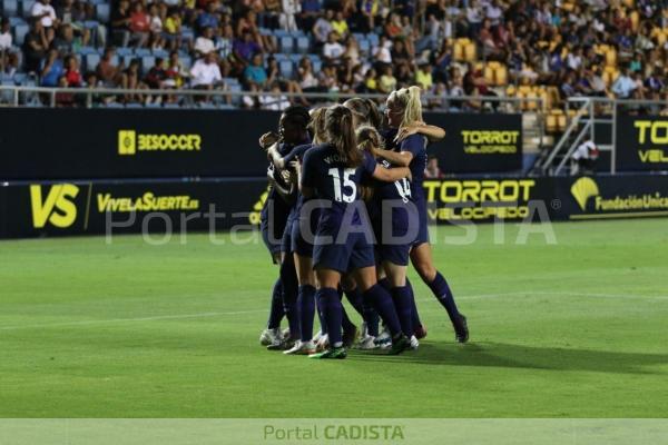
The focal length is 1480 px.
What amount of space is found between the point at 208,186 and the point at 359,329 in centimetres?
1525

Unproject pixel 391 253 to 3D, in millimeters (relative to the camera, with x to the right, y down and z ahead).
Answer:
(478, 255, 12336)

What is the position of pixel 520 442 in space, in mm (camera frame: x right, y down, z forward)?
(1063, 1254, 8438)

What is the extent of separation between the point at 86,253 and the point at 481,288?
26.0 ft

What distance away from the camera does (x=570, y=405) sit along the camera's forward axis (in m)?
9.73

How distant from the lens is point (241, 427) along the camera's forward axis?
885 centimetres

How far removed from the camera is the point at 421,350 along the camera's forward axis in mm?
12523

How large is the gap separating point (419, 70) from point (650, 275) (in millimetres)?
15059

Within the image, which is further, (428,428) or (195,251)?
(195,251)

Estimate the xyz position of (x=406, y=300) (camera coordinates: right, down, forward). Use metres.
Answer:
(0.61, 0.66, 12.36)

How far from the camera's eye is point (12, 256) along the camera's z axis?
2280 centimetres

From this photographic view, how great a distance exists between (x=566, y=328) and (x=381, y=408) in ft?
16.4

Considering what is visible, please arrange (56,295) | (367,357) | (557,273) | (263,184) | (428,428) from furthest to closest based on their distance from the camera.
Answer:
(263,184), (557,273), (56,295), (367,357), (428,428)

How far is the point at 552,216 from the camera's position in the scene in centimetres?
3316

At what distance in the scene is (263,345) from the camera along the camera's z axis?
1280 cm

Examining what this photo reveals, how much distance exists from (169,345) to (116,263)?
9.36 m

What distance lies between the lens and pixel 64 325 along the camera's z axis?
1438 centimetres

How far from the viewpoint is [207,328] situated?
1414 centimetres

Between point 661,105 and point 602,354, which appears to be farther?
point 661,105

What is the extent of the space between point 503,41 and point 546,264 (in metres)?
17.4

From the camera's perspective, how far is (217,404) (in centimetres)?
969

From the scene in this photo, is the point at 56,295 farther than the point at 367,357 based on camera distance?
Yes

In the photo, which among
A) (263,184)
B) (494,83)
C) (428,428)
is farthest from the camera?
(494,83)
